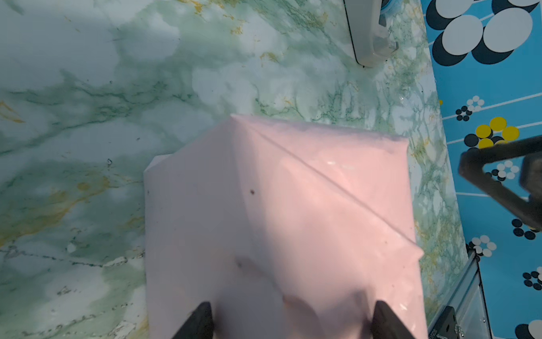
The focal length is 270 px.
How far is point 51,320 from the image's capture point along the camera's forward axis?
0.459 ft

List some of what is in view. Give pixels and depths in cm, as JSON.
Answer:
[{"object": "paper", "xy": [285, 210], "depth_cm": 8.0}]

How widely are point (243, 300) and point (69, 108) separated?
13.9cm

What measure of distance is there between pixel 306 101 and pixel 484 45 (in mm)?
515

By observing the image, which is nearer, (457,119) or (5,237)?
(5,237)

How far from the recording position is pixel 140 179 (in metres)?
0.17

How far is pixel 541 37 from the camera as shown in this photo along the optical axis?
0.46 meters

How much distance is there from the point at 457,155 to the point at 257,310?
672 millimetres

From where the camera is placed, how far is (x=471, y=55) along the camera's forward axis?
0.55 meters

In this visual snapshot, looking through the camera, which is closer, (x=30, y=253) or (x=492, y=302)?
(x=30, y=253)

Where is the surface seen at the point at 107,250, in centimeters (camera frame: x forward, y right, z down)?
(15.6, -8.9, 4.2)

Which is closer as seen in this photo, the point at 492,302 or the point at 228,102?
the point at 228,102

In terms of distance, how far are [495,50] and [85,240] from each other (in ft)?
2.36

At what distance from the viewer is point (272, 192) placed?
0.266ft

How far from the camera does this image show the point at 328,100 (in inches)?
11.81

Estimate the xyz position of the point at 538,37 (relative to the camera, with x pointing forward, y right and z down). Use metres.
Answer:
(0.464, 0.510, -0.234)

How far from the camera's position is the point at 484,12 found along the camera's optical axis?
0.52m

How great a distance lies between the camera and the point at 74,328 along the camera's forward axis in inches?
5.68
